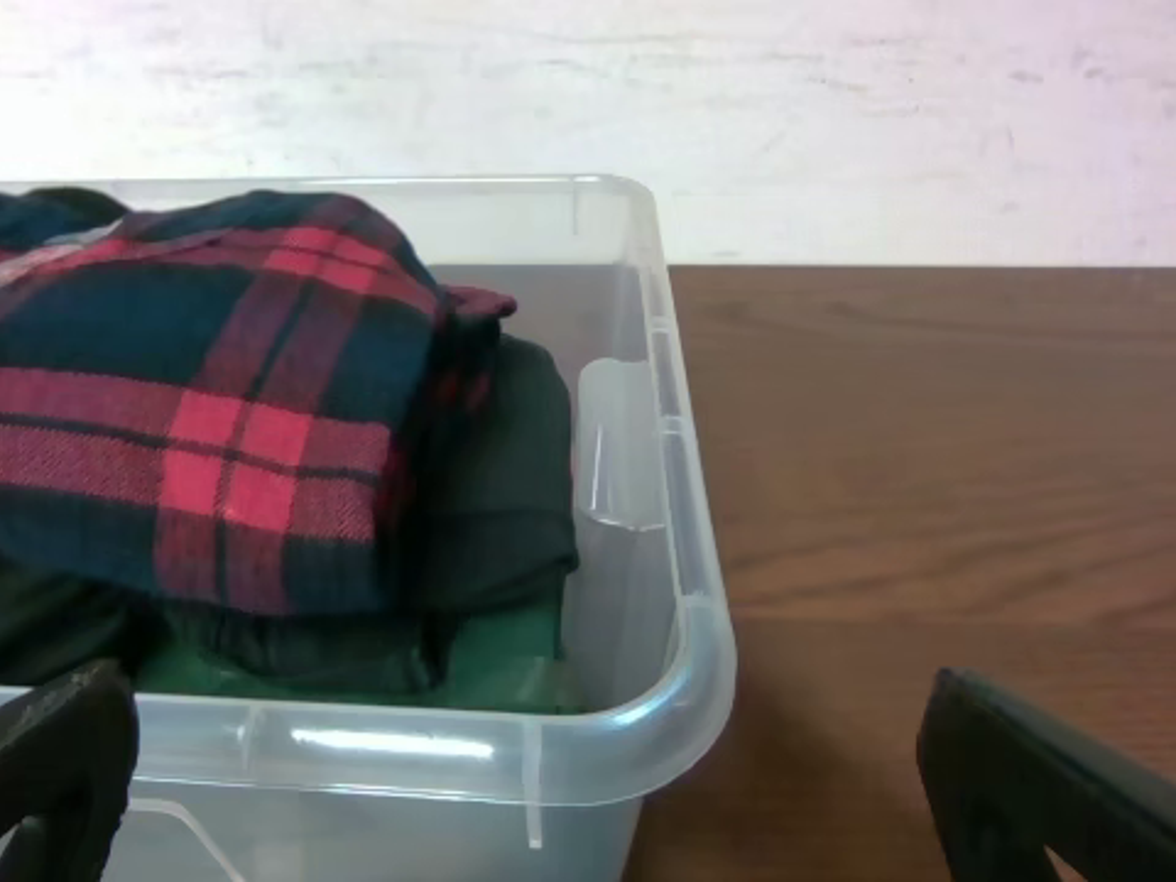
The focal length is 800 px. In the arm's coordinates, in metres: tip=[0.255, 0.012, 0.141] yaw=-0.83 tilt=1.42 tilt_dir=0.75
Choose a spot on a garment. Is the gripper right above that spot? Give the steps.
Garment: pixel (155, 420)
Going straight down, the gripper lands: below the image
Gap right in the image ≈ -0.081 m
Gap up in the image ≈ 0.086 m
Image right, in the arm's axes = (cos(yaw), sin(yaw)) = (cos(-0.83), sin(-0.83)) = (0.675, -0.738)
Image up, in the arm's axes = (-sin(yaw), cos(yaw)) = (0.738, 0.675)
Move = gap right × image right + gap up × image up = -0.081 × (0.675, -0.738) + 0.086 × (0.738, 0.675) = (0.009, 0.118) m
New position = tip + move = (0.255, 0.012) + (0.009, 0.118) = (0.264, 0.130) m
Length of the move = √(0.009² + 0.118²) = 0.118 m
Lined up (within 0.02 m)? 0.118 ≥ 0.02, so no
